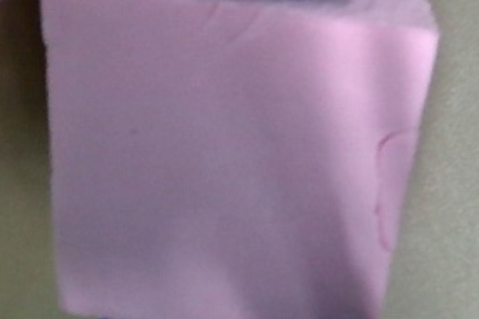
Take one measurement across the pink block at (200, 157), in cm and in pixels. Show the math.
True size ~ 5.9 cm
Endpoints: (53, 161), (414, 152)
Size in pixels = sqrt((414 - 53)**2 + (161 - 152)**2) = 361 px
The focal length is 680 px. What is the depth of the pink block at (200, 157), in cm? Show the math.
Depth = focal length * true size / size in pixels = 680 * 5.9 / 361 = 11.1 cm
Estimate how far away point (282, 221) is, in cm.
11.2
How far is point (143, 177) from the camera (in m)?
0.111
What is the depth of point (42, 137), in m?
0.177
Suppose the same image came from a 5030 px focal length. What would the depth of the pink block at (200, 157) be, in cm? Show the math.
Depth = focal length * true size / size in pixels = 5030 * 5.9 / 361 = 82.2 cm
